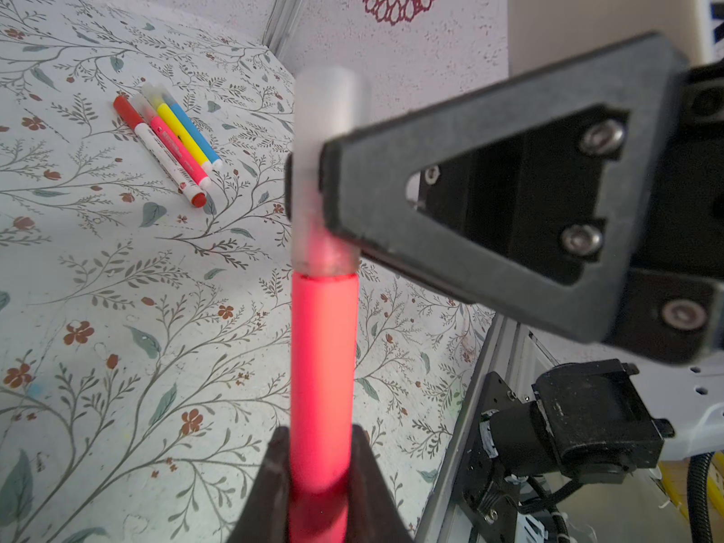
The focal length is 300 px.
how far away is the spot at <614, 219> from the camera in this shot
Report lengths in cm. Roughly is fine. About 8 centimetres
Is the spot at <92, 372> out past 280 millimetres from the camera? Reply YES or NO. NO
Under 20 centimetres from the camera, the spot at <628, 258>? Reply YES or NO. YES
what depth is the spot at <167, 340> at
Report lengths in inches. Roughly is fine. About 9 inches
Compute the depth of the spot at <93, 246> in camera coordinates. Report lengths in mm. About 218 millimetres
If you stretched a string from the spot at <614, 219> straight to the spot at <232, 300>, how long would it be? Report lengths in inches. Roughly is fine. About 10 inches
